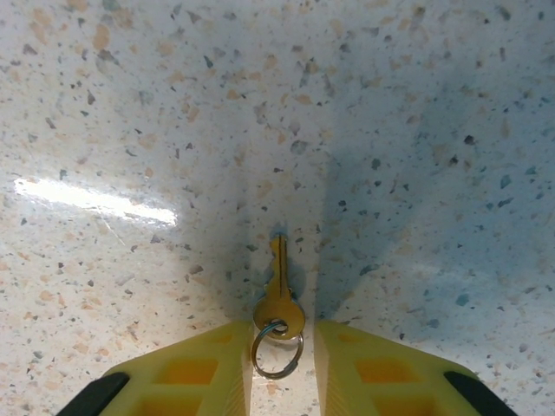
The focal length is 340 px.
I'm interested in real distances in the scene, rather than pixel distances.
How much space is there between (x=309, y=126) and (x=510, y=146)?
45 millimetres

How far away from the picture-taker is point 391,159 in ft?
0.25

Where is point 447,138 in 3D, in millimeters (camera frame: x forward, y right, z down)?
(74, 37, -16)

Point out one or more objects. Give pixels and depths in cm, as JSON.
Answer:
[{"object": "key", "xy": [277, 290], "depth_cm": 8.7}]

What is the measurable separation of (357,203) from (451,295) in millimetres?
39

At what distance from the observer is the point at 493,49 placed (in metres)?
0.07

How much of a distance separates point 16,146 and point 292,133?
0.06 metres

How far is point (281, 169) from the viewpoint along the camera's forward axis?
0.08 meters

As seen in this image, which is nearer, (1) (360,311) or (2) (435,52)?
(2) (435,52)

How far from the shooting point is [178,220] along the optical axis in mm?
81

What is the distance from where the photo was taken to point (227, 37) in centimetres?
6.6

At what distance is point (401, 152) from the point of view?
0.247ft

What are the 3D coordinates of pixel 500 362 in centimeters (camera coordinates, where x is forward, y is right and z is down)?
(10.0, 6.6, 4.5)

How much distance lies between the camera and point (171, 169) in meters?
0.08

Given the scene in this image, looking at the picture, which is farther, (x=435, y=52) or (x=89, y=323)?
(x=89, y=323)

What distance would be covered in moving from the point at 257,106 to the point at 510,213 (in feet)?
0.21

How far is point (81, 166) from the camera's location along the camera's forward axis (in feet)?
0.25
